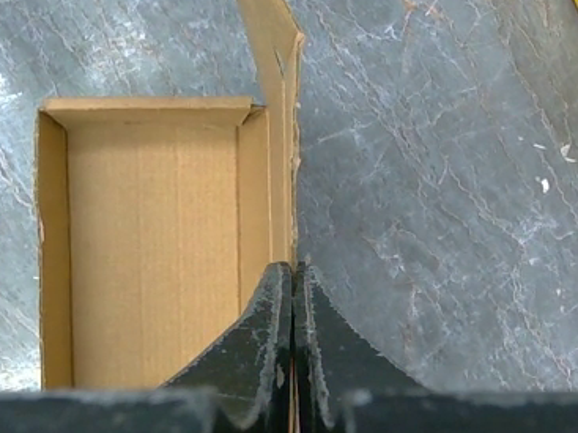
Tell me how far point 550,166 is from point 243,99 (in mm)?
197

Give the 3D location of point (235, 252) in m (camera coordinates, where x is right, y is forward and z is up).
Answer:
(-0.028, 0.327, -0.019)

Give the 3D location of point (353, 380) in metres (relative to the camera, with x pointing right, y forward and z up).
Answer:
(0.009, 0.082, -0.022)

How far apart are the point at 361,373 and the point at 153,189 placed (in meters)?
0.244

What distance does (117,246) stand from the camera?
12.19 inches

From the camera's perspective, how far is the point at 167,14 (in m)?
0.323

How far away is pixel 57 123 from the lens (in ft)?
0.934

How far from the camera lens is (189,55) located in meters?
0.325

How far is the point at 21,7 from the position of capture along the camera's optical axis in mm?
310

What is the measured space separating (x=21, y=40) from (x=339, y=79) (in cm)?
16.6

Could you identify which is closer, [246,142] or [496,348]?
[246,142]

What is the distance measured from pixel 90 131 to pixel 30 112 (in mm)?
34

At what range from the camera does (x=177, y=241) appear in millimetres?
318

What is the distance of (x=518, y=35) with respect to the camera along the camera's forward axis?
35.8 cm

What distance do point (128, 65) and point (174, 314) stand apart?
131 millimetres

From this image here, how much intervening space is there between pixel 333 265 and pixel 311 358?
25.1 cm

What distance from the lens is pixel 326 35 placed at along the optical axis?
1.107 feet

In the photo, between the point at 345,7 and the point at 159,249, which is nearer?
the point at 159,249

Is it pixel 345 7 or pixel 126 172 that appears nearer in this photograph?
pixel 126 172

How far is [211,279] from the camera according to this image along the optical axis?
1.064ft

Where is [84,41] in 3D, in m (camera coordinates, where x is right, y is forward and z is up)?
(-0.105, 0.315, 0.090)
